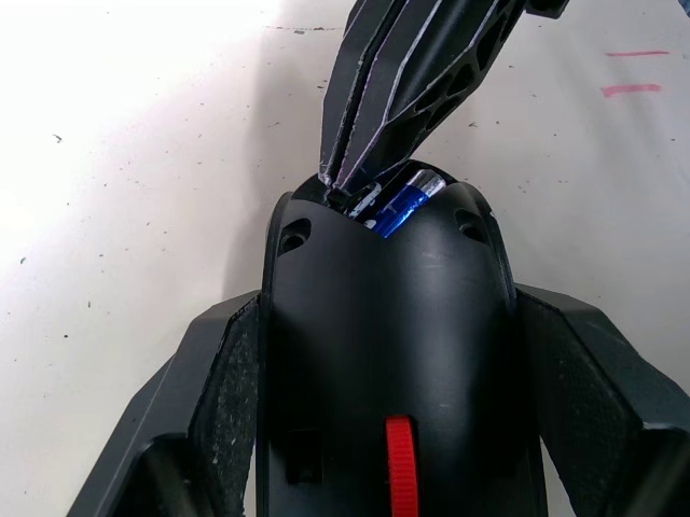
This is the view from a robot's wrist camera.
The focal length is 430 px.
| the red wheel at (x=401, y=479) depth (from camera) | 7 cm |
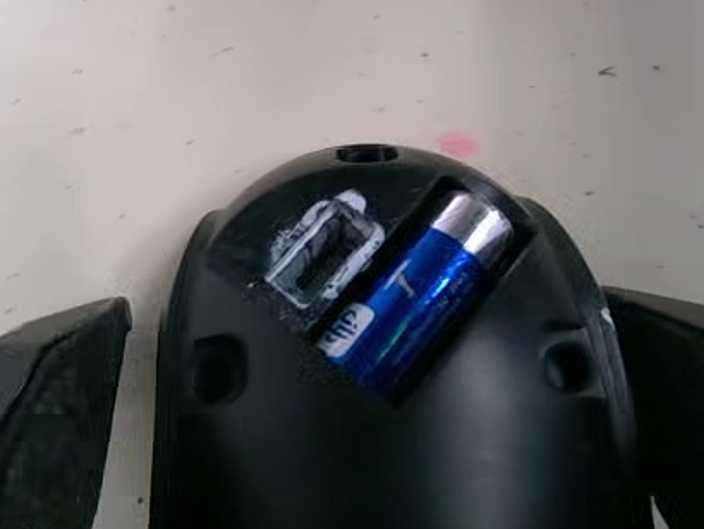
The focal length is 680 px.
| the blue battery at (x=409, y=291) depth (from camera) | 9 cm |
